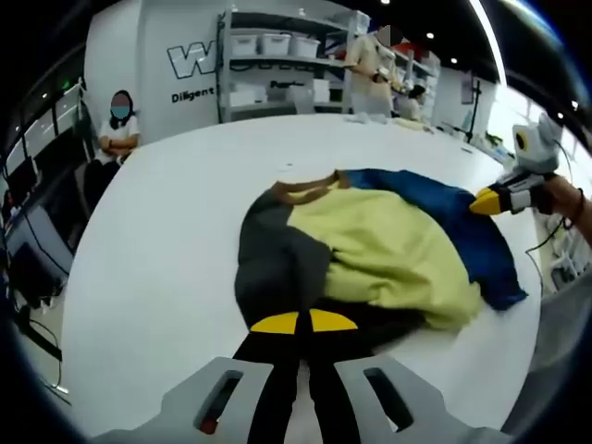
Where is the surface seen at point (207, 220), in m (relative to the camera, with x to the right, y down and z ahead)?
(-0.133, -0.002, 0.260)

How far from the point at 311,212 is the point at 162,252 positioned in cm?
20.7

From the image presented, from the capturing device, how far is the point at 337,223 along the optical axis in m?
0.216

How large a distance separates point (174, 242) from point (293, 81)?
284.9 centimetres

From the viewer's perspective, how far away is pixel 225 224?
0.257m

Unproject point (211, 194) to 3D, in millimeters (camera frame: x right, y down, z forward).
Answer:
(-154, -47, 313)

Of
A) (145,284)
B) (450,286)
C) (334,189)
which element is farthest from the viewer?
(334,189)

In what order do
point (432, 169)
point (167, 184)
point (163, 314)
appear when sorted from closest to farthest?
point (163, 314) → point (167, 184) → point (432, 169)

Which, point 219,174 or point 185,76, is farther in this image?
point 185,76

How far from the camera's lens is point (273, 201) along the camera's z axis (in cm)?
26.6

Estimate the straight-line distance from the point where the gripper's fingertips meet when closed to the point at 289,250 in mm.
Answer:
48

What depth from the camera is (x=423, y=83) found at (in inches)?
108.08

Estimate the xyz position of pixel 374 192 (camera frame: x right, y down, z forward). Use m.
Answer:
(0.097, -0.038, 0.245)

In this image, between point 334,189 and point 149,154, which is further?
point 149,154

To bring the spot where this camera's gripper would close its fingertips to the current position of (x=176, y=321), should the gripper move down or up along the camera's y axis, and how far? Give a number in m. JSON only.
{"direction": "down", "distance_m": 0.046}

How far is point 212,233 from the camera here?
242mm

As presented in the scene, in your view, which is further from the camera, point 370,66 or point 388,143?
point 370,66

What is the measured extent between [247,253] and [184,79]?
2506 millimetres

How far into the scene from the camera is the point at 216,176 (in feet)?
1.200

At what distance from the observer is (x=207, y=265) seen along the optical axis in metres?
0.203

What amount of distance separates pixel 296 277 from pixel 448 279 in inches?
5.13

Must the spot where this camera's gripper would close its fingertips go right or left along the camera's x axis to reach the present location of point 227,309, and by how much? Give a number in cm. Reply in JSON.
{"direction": "left", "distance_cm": 6.7}

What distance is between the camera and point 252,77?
6.396 ft

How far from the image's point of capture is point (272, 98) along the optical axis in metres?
2.253

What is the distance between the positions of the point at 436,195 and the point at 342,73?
3.117 meters

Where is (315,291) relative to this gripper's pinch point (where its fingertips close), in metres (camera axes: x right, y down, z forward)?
(0.014, 0.000, 0.013)

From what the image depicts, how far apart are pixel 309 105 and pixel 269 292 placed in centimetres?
216.7
